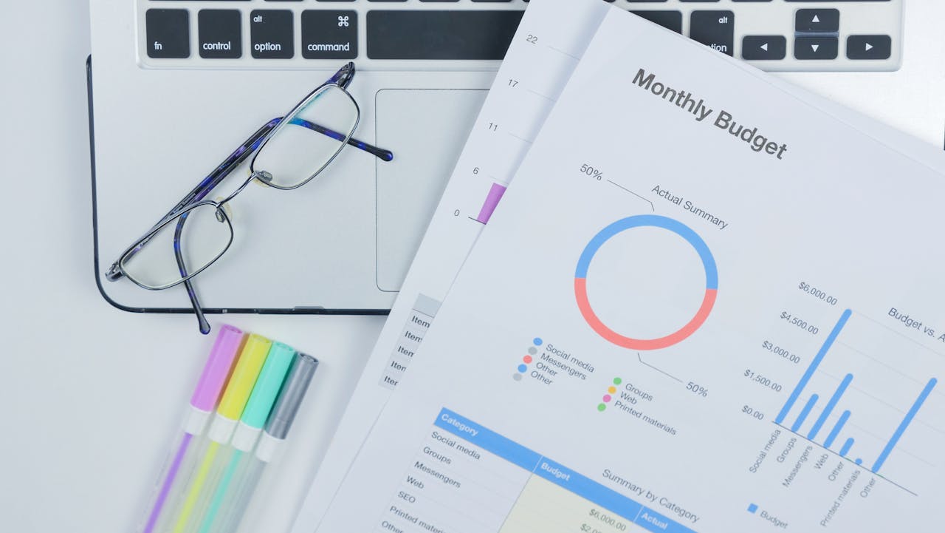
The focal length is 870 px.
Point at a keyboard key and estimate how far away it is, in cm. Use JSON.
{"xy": [441, 34], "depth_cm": 31.1}
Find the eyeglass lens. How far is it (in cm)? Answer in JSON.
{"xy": [192, 245], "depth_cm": 32.4}
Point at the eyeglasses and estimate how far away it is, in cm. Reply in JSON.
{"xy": [269, 168], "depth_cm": 31.8}
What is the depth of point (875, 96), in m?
0.31
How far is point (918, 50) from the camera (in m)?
0.31
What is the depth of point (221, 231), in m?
0.32
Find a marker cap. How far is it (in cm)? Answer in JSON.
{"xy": [244, 376], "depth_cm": 33.2}
